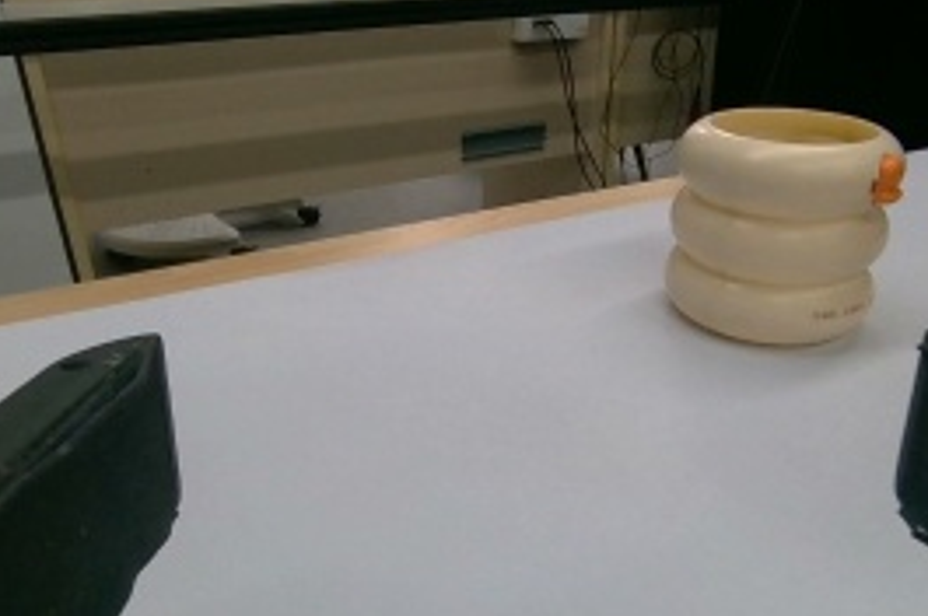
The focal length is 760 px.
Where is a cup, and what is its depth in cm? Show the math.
Pixel: (779, 229)
Endpoints: (675, 206), (885, 244)
Apparent size = √((885 - 675)² + (244 - 206)²) = 213 px
Real size ≈ 9.7 cm
Depth = focal length × real size / apparent size = 760 × 9.7 / 213 = 34.6 cm
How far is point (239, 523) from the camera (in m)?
0.267
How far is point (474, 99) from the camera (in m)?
1.627
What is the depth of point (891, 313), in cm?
40.3
